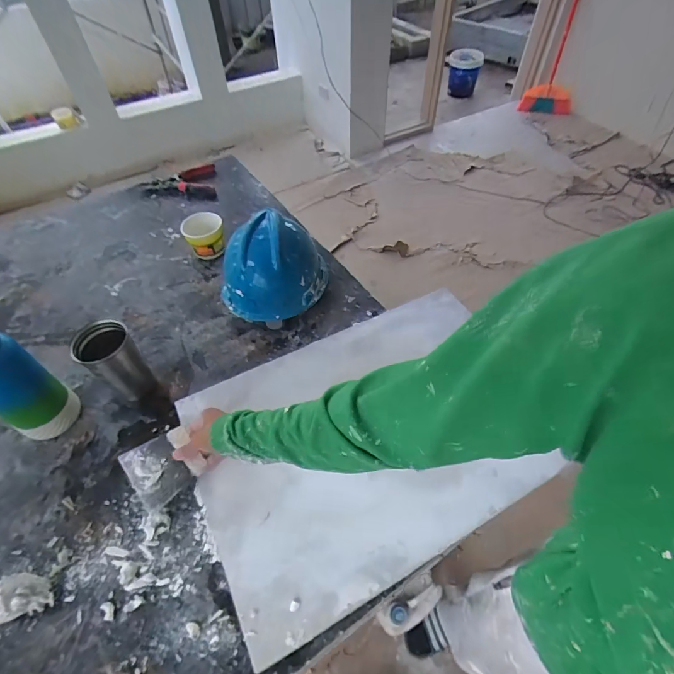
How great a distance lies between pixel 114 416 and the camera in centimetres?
67.7

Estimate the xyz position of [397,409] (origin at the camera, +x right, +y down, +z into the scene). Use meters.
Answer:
(0.058, 0.070, 0.367)

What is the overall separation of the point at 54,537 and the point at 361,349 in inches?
22.10

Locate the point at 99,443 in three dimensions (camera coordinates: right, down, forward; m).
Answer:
(-0.399, 0.179, 0.646)

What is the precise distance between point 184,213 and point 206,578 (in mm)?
869

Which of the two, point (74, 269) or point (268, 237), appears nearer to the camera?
point (268, 237)

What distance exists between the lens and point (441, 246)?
2.11 meters

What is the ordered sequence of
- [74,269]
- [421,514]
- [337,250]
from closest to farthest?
[421,514] → [74,269] → [337,250]

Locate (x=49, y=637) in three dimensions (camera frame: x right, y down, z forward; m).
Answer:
(-0.366, 0.382, 0.488)

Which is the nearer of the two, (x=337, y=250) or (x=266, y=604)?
(x=266, y=604)

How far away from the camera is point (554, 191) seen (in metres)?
2.32

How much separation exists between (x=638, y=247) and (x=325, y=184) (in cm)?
241.3

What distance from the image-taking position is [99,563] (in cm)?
53.7

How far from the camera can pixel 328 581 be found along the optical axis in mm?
512

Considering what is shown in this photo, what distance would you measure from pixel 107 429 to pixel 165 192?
0.73 metres

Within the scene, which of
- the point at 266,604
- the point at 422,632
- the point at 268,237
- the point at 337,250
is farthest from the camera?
the point at 337,250

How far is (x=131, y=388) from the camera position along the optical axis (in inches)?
26.28

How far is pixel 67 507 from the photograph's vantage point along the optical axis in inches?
23.02

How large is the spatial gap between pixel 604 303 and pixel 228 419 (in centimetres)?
47.0

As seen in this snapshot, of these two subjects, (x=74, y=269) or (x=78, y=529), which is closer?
(x=78, y=529)

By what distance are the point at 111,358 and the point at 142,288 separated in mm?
313

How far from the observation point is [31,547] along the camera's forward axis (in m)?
0.55

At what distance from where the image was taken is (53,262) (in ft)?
3.07
